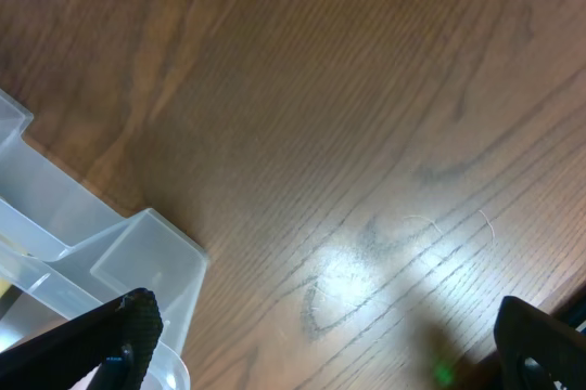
How far in front of the end effector tip, along its axis, is the container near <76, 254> (mm)?
=> 163
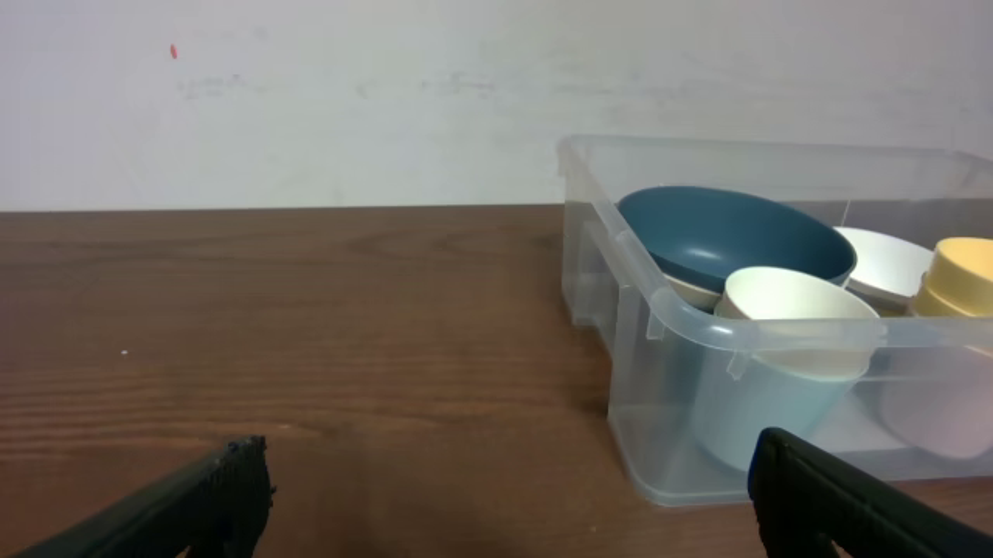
How far in front of the end effector tip, along its axis, is the yellow cup near <959, 273> (mm)?
=> 172
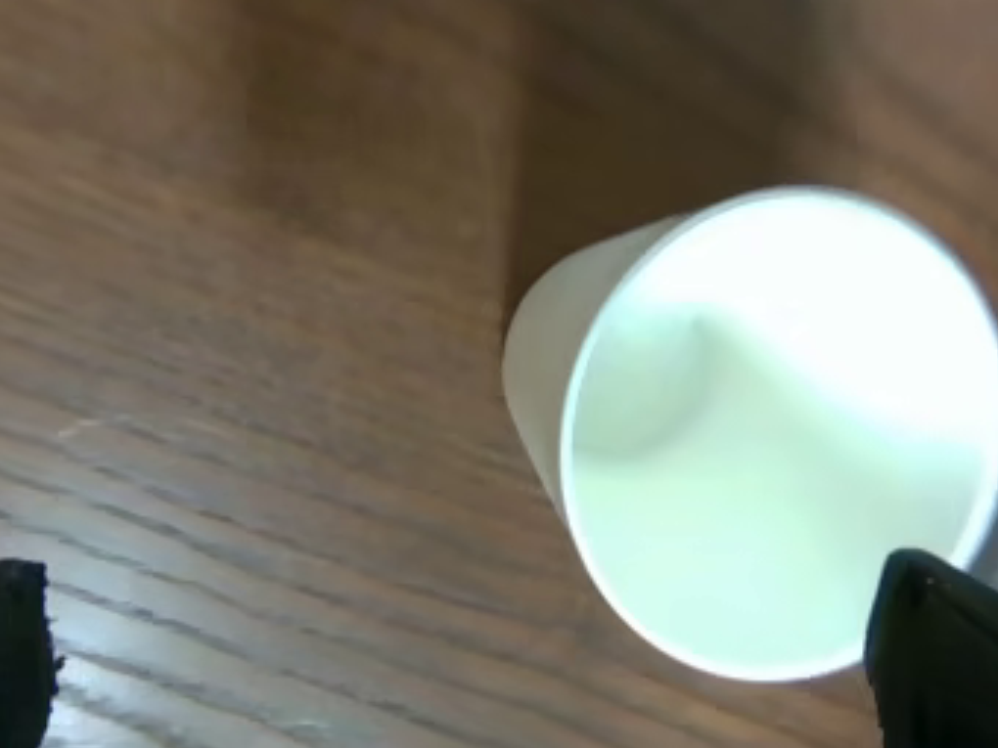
How far in front of the end effector tip, along its axis, is the cup (mm)?
=> 114
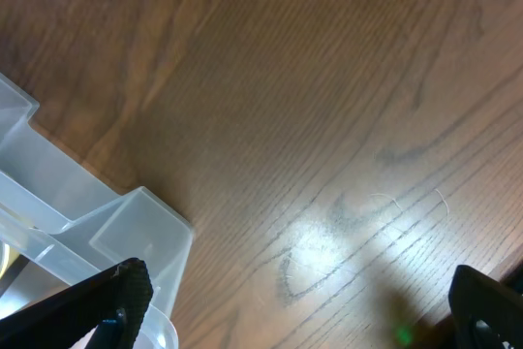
How far in front of the end effector tip, along its axis, is the container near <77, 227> (mm)?
=> 163
